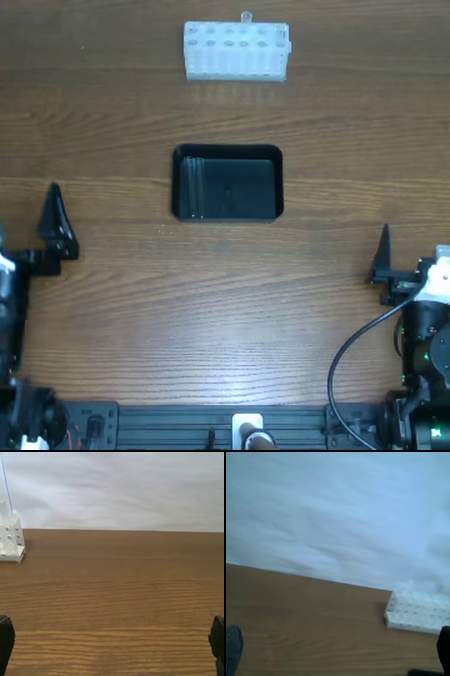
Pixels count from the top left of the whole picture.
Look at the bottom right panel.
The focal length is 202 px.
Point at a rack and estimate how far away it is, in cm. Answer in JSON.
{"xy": [425, 612], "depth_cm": 49.1}
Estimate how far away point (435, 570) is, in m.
0.651
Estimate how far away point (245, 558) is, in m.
0.634
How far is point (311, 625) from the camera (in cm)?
46.4
